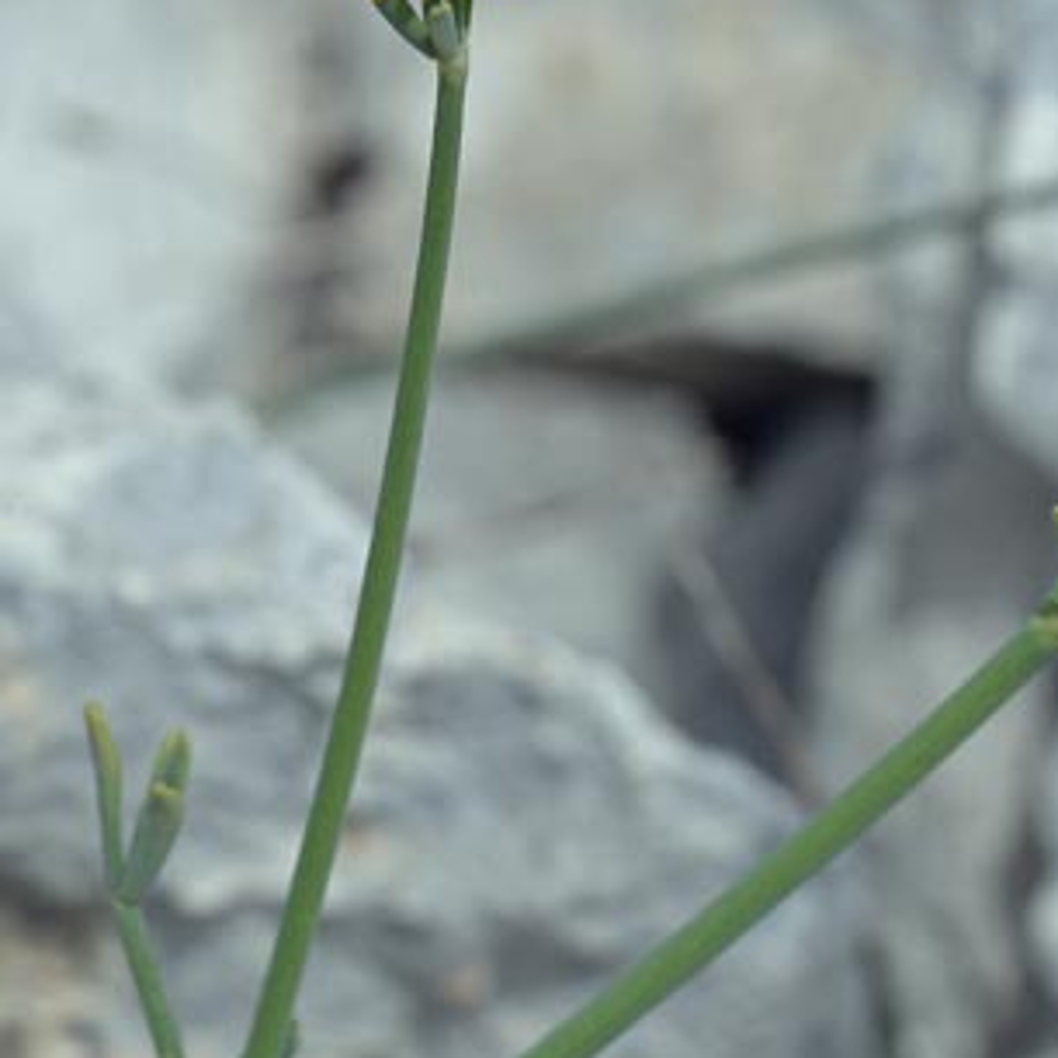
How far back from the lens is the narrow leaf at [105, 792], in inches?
11.3 inches.
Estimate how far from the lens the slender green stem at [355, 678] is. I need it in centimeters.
Estimated at 27.8 centimeters.
